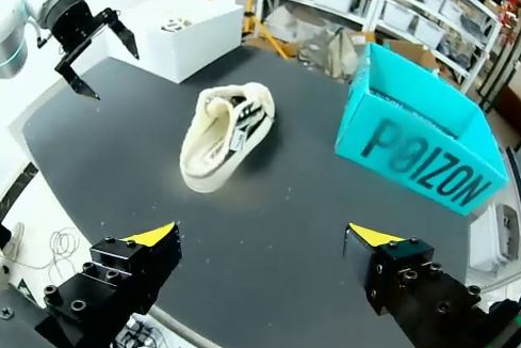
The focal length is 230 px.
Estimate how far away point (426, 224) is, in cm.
35.2
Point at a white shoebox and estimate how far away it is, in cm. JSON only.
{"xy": [174, 56], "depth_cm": 46.4}
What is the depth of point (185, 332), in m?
0.214
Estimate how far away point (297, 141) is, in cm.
44.6
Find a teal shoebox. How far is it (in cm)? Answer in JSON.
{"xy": [408, 128], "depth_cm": 32.2}
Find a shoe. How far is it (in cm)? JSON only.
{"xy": [233, 120], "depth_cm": 33.4}
